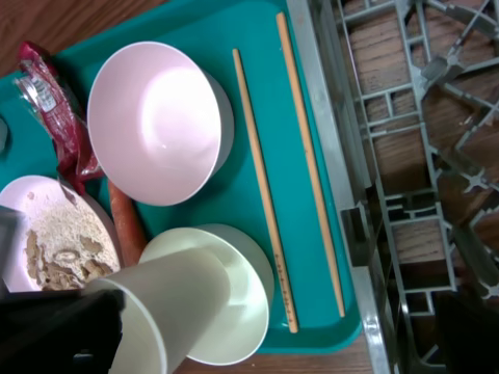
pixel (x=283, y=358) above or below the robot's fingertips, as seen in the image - below
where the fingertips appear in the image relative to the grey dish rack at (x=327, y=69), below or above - below
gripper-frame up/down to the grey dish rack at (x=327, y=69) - up by 6 centimetres
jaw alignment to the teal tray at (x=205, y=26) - left by 6 centimetres, up by 8 centimetres
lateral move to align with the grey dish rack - right by 2 centimetres
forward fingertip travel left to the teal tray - 22 centimetres
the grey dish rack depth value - 16 centimetres
